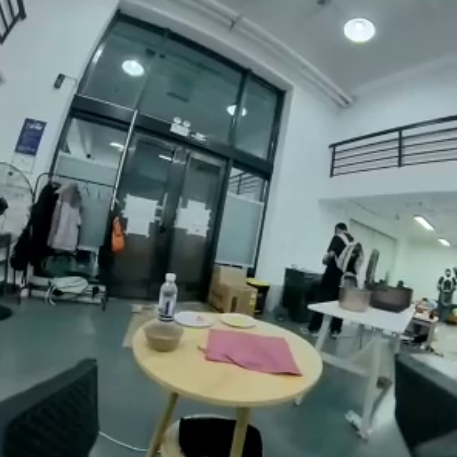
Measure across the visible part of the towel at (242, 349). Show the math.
Actual size ≈ 26.0 cm
Edges: (208, 345), (292, 357)
Size in the image = √((292 - 208)² + (357 - 345)²) = 85 px
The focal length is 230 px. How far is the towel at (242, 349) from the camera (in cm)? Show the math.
Depth = focal length · actual size / size in the image = 230 · 26.0 / 85 = 70.4 cm
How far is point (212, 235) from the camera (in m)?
3.880
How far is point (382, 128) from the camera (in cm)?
391.9
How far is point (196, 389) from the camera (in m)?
0.442
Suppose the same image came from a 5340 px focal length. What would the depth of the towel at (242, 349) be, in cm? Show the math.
Depth = focal length · actual size / size in the image = 5340 · 26.0 / 85 = 1633.4 cm
